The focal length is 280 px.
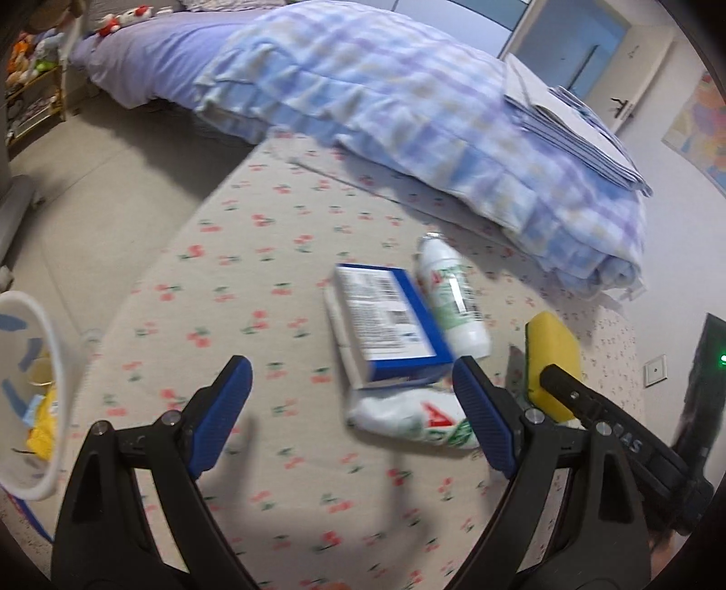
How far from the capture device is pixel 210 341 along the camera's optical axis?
16.1 centimetres

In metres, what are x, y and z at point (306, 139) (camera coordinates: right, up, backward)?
(-0.051, 0.166, -0.284)

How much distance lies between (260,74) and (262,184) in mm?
170

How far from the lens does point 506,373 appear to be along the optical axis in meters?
0.220

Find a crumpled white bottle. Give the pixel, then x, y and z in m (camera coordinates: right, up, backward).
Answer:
(409,420), at (0.032, -0.076, -0.142)

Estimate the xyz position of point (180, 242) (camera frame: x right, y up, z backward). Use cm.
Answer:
(-13.4, 3.4, -18.8)

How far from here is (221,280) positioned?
0.606 ft

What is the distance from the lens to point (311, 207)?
0.810 feet

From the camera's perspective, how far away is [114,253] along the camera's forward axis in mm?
450

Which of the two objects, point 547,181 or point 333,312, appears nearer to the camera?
point 333,312

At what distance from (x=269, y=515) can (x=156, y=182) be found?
77.8 centimetres

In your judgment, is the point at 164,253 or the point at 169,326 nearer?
the point at 169,326

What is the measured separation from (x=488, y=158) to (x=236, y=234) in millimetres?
245

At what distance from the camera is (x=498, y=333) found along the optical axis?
0.241m

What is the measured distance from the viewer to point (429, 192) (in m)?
0.295

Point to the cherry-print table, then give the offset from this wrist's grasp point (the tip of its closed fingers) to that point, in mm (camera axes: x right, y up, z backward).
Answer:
(282, 254), offset (-54, 59, -81)

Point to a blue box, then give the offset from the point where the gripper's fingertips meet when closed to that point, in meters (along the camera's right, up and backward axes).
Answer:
[386, 322], offset (0.020, 0.014, -0.027)

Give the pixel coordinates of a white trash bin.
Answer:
(55, 363)

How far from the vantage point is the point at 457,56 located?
242 millimetres

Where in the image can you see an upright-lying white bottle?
(454, 295)

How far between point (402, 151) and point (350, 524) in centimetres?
31.6

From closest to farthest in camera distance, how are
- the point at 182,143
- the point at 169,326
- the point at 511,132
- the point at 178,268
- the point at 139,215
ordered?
1. the point at 169,326
2. the point at 178,268
3. the point at 511,132
4. the point at 139,215
5. the point at 182,143
